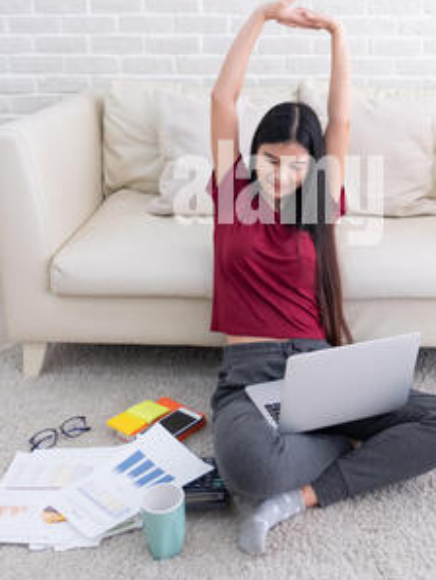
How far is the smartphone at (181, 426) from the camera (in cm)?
194.7
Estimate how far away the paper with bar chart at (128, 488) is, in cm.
172.7
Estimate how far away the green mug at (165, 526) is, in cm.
152.6
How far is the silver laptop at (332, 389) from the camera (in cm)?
162.8
